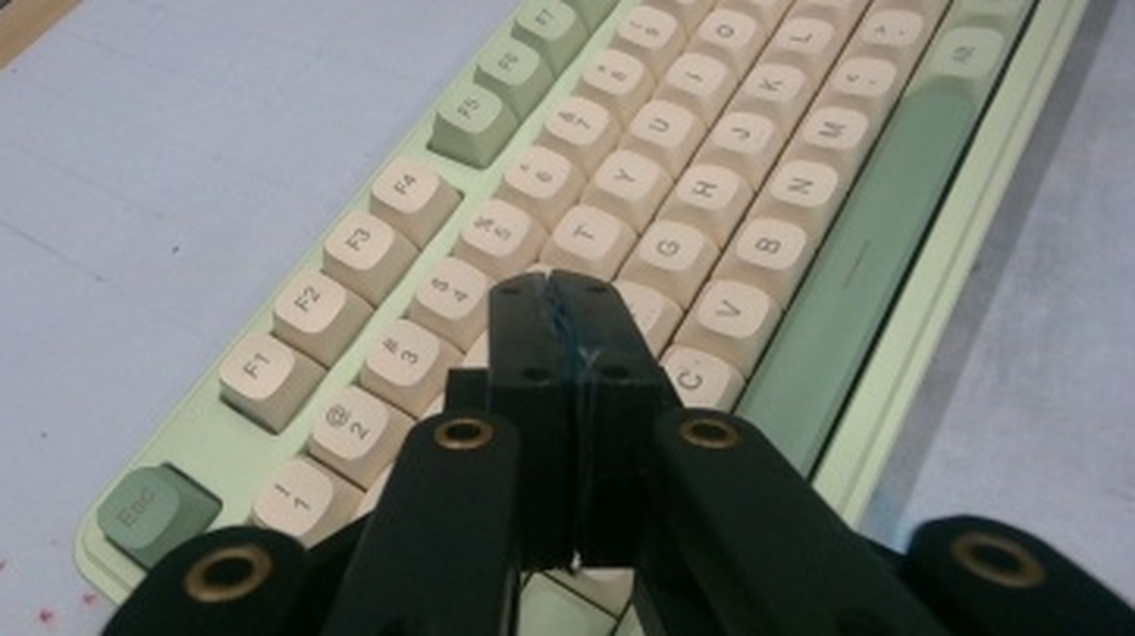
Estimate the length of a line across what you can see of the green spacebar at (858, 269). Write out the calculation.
Physical size: about 1.7 cm
Edge pixels: (820, 251), (896, 287)
Size in pixels = sqrt((896 - 820)^2 + (287 - 251)^2) = 84 px
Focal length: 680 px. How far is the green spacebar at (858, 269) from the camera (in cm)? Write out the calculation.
Distance = focal length * physical size / size in pixels = 680 * 1.7 / 84 = 13.8 cm
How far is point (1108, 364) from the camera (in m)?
0.15
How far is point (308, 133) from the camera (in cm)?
24.6
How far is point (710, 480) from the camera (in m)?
0.07
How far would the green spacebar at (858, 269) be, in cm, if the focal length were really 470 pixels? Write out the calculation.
Distance = focal length * physical size / size in pixels = 470 * 1.7 / 84 = 9.5 cm
